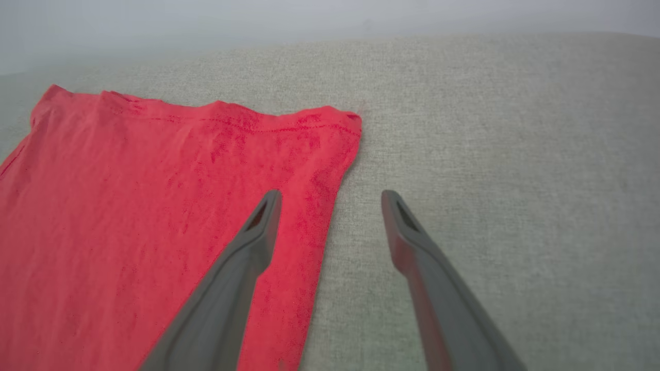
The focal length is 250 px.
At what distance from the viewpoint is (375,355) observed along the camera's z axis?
0.430ft

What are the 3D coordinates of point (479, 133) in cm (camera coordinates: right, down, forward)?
(10.7, -3.5, 17.6)

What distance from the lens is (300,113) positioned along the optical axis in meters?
0.198

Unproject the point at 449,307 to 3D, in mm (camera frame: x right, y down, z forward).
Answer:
(31, 32, 64)

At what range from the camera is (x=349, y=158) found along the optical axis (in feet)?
0.575

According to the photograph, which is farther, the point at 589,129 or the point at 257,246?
the point at 589,129

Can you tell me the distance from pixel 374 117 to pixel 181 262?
0.548 feet

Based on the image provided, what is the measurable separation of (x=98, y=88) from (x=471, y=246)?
1.206 feet

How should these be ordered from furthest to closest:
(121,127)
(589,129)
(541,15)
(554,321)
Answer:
(541,15)
(121,127)
(589,129)
(554,321)

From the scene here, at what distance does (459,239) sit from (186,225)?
6.95 inches

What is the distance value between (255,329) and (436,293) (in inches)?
4.43

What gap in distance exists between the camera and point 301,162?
18.1 centimetres

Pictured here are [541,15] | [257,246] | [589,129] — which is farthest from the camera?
[541,15]

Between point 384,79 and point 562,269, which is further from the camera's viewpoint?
point 384,79

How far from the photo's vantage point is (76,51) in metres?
0.445

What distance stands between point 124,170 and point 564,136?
0.332 m

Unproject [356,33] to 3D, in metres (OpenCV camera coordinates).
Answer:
(0.044, -0.228, 0.382)

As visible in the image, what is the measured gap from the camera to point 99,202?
0.617ft

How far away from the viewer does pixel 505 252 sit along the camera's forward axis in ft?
0.471

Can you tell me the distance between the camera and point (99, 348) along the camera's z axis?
0.147m

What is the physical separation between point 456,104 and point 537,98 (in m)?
0.063

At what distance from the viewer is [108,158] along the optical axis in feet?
0.675
